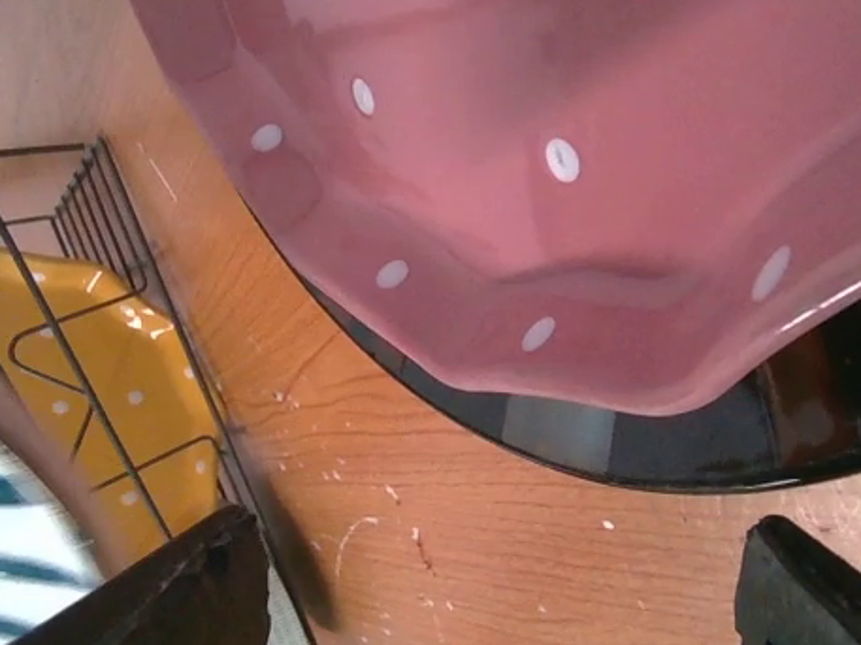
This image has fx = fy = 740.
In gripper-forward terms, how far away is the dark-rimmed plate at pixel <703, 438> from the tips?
16 mm
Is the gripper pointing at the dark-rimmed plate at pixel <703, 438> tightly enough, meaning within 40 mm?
yes
